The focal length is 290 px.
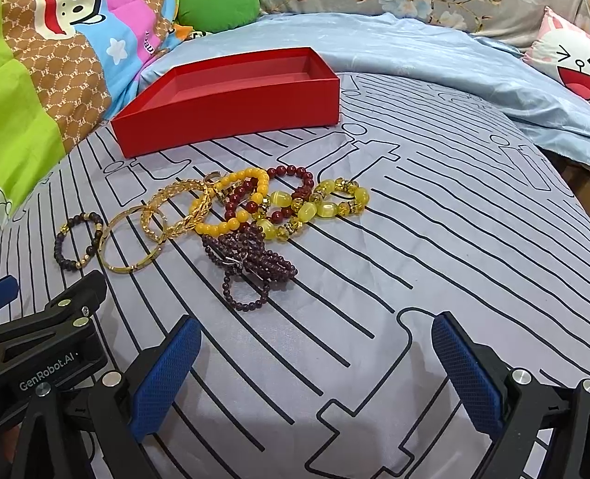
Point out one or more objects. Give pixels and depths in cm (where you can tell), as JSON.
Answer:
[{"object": "light blue sheet", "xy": [454, 52], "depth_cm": 52.8}, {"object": "empty red box", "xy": [232, 110], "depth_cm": 25.2}, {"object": "cartoon face pillow", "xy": [579, 62]}, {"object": "red bead bracelet", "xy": [292, 191]}, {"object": "green cushion", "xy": [218, 2], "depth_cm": 78.0}, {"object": "patterned gold bangle", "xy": [181, 209]}]

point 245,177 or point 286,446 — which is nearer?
point 286,446

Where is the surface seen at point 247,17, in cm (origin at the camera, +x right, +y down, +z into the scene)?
(-20.8, -87.3, 87.4)

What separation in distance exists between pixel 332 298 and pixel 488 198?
0.154 metres

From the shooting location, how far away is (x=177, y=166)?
248mm

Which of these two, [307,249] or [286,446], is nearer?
[286,446]

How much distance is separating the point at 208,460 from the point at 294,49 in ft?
1.688

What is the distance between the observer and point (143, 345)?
0.438 ft

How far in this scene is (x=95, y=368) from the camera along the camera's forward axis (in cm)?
8.6

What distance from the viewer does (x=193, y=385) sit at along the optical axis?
0.388ft

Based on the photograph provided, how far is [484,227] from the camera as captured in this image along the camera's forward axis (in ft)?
0.554

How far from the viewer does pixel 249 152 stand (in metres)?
0.251

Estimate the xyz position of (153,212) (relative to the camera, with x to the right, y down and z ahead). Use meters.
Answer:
(-0.112, -0.021, 0.207)

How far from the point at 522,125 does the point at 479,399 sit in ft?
1.916

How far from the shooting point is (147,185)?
0.765ft

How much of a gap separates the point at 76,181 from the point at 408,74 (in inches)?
20.52

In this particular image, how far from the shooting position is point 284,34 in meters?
0.606

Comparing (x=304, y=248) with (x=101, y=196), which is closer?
(x=304, y=248)
